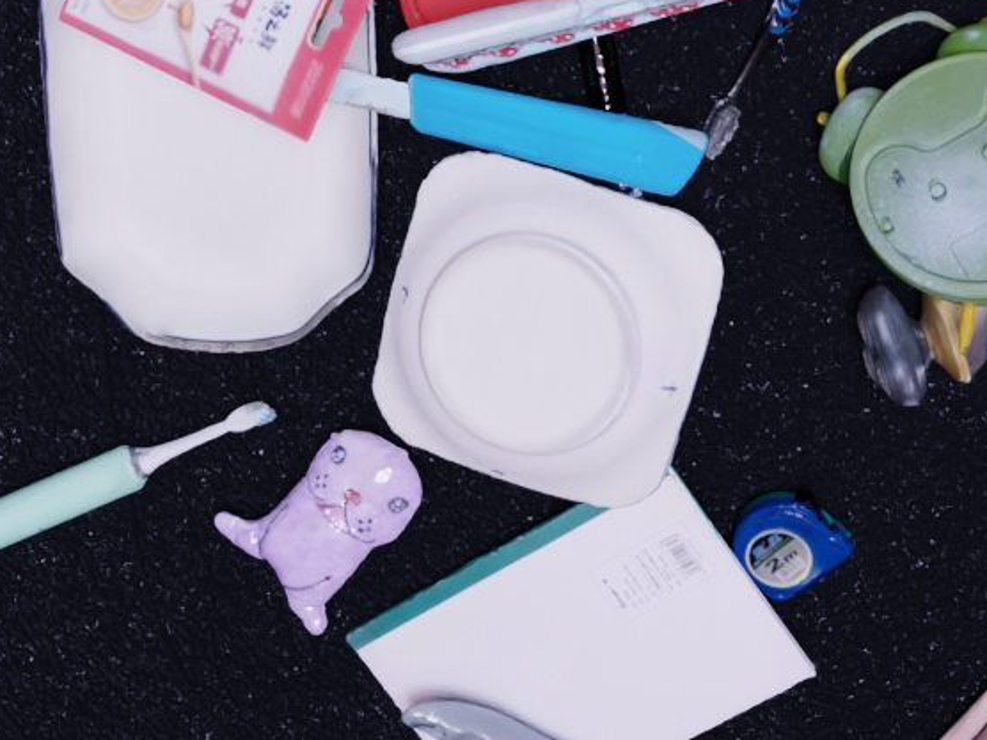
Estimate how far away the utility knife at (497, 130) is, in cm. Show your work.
Edges: (336, 78), (696, 169)
Real size parallel to the image plane ≈ 17.7 cm
Size in the image = sqrt((696 - 336)^2 + (169 - 78)^2) = 371 px
Focal length ≈ 1630 px
Depth = focal length * real size / size in the image = 1630 * 17.7 / 371 = 77.8 cm
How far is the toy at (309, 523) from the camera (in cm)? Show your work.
Edges: (273, 571), (407, 452)
Real size parallel to the image plane ≈ 9.4 cm
Size in the image = sqrt((407 - 273)^2 + (571 - 452)^2) = 179 px
Depth = focal length * real size / size in the image = 1630 * 9.4 / 179 = 85.6 cm
